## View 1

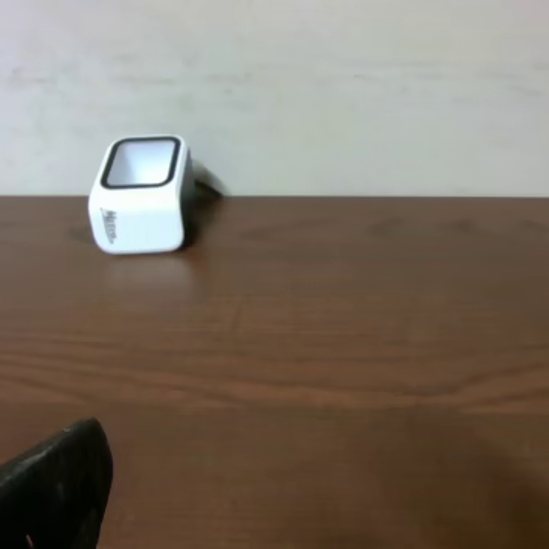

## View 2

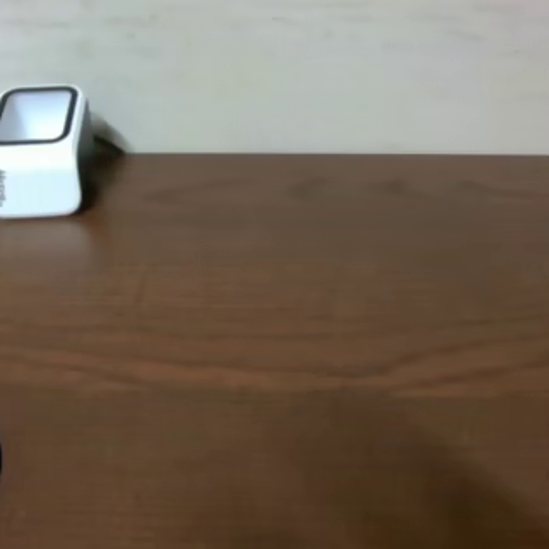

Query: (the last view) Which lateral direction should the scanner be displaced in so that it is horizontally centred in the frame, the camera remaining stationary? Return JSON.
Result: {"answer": "right"}
